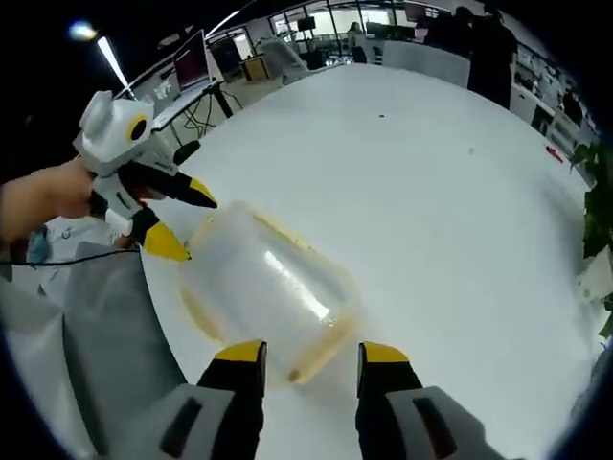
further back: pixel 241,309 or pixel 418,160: Pixel 418,160
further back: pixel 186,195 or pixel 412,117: Pixel 412,117
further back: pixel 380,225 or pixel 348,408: Pixel 380,225
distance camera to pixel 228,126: 52.0 cm
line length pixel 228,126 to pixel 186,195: 44.4 cm
